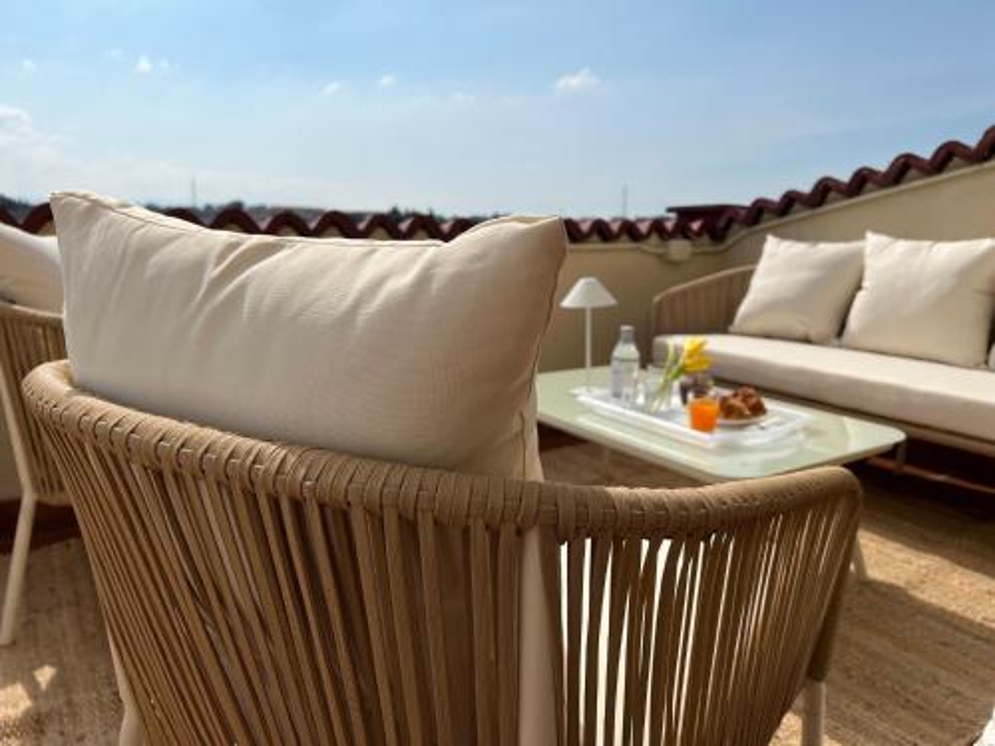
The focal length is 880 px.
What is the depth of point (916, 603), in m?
2.061
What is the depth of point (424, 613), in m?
0.995
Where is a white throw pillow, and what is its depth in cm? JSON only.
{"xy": [315, 333], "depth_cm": 100.3}
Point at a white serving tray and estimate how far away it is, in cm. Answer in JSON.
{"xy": [681, 426], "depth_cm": 215.7}
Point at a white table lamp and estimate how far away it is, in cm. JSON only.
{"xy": [588, 303], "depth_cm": 259.6}
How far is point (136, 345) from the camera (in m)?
1.087
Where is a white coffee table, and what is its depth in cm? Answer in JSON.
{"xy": [713, 460], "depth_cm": 197.0}
